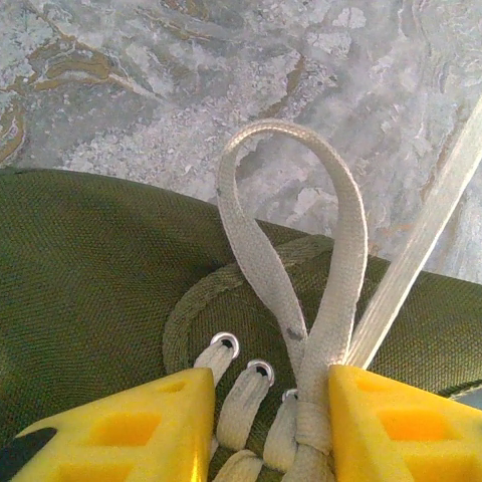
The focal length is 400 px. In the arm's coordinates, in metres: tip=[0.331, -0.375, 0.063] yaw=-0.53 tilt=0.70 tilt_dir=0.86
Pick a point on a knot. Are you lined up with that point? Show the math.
Knot: at (313, 428)
Going straight down, the gripper lands at: (267, 389)
Gap right in the image ≈ 0.009 m
Gap up in the image ≈ -0.007 m
Image right, in the arm's axes = (cos(yaw), sin(yaw)) = (cos(-0.53), sin(-0.53)) = (0.863, -0.506)
Image up, in the arm's axes = (-sin(yaw), cos(yaw)) = (0.506, 0.863)
Move = gap right × image right + gap up × image up = 0.009 × (0.863, -0.506) + (-0.007) × (0.506, 0.863) = (0.004, -0.011) m
Goal = tip + move = (0.331, -0.375) + (0.004, -0.011) = (0.335, -0.386) m
Length of the move = √(0.004² + (-0.011)²) = 0.012 m
Lined up (within 0.02 m)? 0.012 < 0.02, so yes
